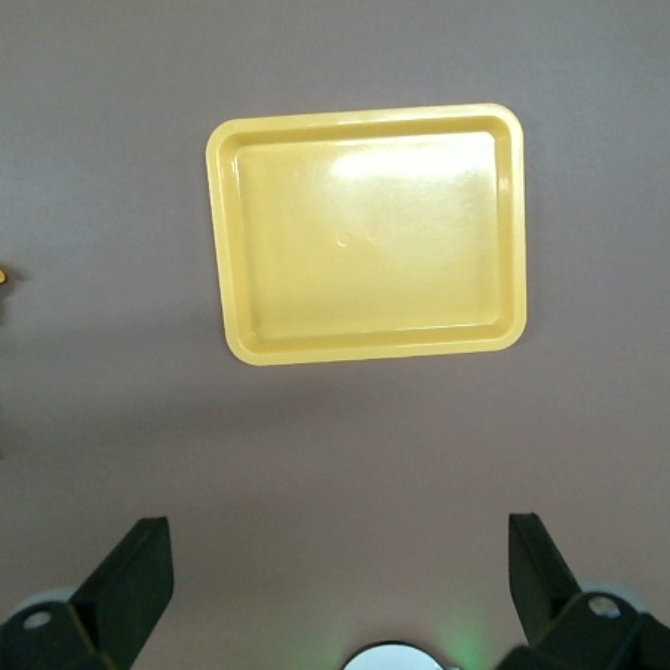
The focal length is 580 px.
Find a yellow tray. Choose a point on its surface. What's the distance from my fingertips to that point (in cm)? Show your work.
Where the fingertips would meet: at (340, 525), depth: about 16.4 cm
Yellow tray: at (369, 226), depth: about 63.8 cm
Forward = object depth - fingertip depth = 63.8 - 16.4 = 47.4 cm
Right of the fingertips: about 0.1 cm
Down from the fingertips: about -16.0 cm
Straight-line distance = sqrt(forward^2 + right^2 + down^2) = sqrt(47.4^2 + 0.1^2 + (-16.0)^2) = 50.0 cm
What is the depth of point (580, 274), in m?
0.65
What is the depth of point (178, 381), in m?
0.67
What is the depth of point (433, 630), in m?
0.73
